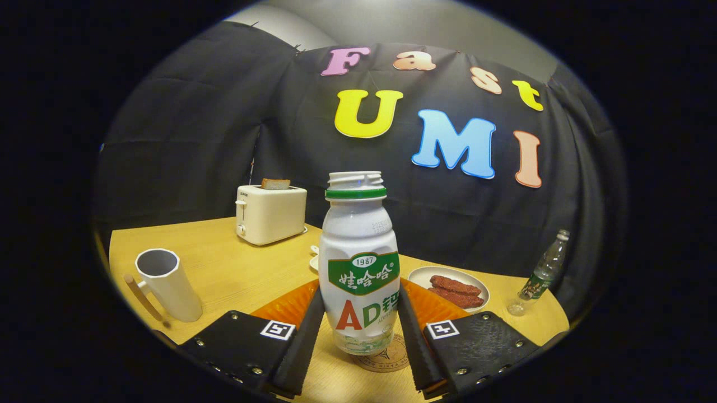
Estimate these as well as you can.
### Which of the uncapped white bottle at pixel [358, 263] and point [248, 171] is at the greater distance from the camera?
point [248, 171]

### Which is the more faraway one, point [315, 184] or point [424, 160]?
point [315, 184]

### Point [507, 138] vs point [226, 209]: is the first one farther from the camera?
no

